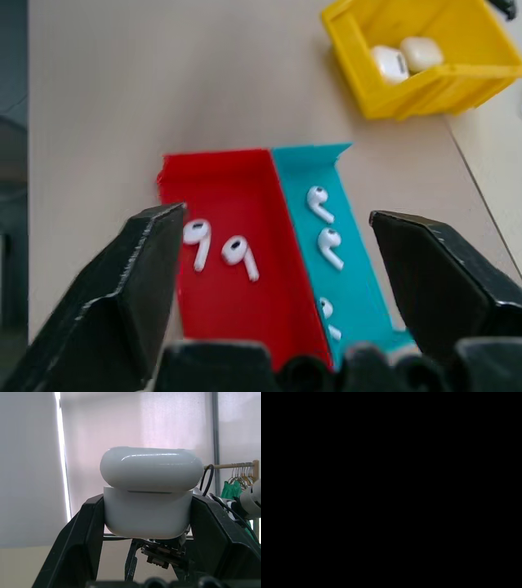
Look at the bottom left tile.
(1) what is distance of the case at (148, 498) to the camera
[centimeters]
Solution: Maybe 8.5 centimeters.
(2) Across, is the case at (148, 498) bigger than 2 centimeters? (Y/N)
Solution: Y
